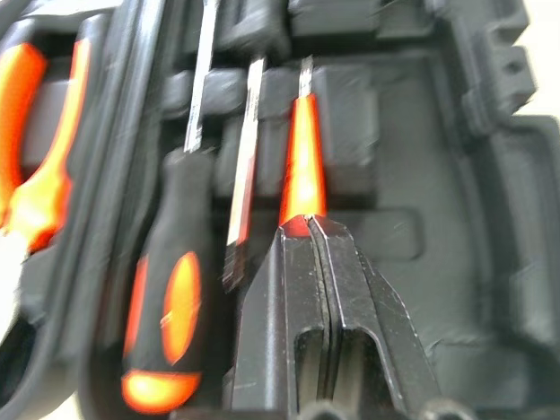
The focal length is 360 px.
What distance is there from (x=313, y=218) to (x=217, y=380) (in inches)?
2.39

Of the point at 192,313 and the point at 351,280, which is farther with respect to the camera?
the point at 192,313

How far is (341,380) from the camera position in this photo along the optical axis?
2.58 inches

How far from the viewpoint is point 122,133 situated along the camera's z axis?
12.8cm

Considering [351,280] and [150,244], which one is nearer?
[351,280]

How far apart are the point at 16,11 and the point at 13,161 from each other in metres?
0.08

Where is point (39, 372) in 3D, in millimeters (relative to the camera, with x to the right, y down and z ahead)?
(-71, 48, 103)

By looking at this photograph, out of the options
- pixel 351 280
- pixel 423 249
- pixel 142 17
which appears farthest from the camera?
pixel 142 17

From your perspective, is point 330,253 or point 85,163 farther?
point 85,163

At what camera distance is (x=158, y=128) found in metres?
0.13

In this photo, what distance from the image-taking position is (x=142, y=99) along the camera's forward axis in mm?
133

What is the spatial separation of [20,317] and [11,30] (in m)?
0.13

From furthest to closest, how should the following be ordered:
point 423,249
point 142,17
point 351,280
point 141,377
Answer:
point 142,17 → point 423,249 → point 141,377 → point 351,280

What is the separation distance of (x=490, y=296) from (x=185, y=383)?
98 mm

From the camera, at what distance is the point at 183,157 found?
0.409ft

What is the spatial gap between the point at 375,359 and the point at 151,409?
76 millimetres

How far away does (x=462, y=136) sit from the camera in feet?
0.42

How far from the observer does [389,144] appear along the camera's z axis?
5.41 inches

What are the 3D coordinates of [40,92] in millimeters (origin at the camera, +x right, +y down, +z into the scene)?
(-106, -52, 154)

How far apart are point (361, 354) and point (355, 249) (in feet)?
0.13

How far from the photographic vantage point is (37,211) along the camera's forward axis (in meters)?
0.12

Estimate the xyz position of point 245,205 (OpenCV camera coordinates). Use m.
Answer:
(-0.012, -0.001, 0.121)

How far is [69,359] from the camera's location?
104 mm
